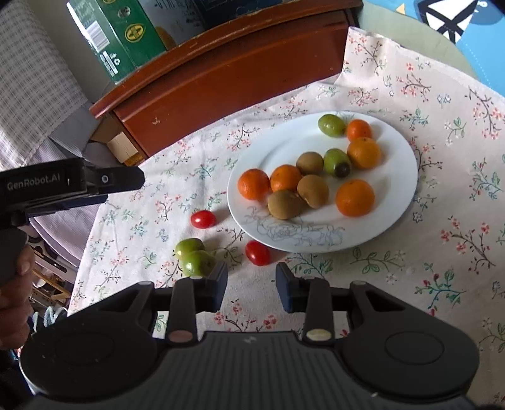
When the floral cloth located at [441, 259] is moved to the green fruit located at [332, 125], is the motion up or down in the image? Up.
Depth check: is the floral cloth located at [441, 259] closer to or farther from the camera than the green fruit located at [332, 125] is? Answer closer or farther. Closer.
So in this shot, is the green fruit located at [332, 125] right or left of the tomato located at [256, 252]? Right.
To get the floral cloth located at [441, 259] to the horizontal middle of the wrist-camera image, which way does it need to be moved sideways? Left.
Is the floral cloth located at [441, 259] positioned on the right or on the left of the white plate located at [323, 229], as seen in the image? Right.
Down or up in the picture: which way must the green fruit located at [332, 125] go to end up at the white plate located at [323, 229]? Down.
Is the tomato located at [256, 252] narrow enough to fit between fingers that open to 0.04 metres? Yes.
